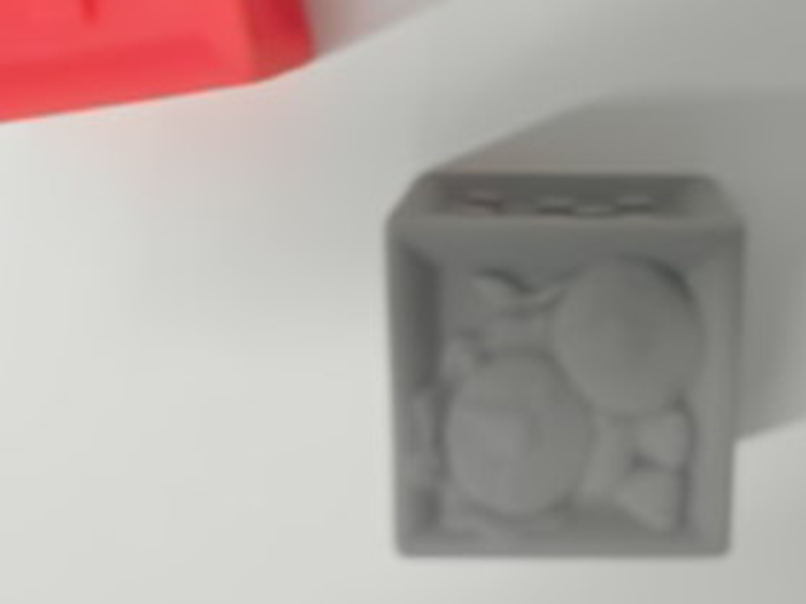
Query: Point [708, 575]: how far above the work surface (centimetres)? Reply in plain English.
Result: Measured up from the work surface, point [708, 575] is at 0.0 centimetres.
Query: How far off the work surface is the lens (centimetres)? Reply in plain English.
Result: The camera is 26.8 centimetres above the work surface.
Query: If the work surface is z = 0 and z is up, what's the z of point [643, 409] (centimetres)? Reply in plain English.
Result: Relative to the work surface, the height of point [643, 409] is 5.1 centimetres.
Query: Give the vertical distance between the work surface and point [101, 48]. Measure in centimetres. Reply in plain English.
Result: Point [101, 48] is 4.9 centimetres above the work surface.
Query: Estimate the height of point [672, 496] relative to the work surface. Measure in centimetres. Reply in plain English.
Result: Relative to the work surface, the height of point [672, 496] is 5.2 centimetres.
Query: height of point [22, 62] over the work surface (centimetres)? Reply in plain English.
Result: Relative to the work surface, the height of point [22, 62] is 4.8 centimetres.
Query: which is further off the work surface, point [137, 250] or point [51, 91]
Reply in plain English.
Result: Of point [137, 250] and point [51, 91], point [51, 91] is higher.
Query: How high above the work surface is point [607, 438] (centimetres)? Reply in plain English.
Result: Measured up from the work surface, point [607, 438] is at 5.1 centimetres.
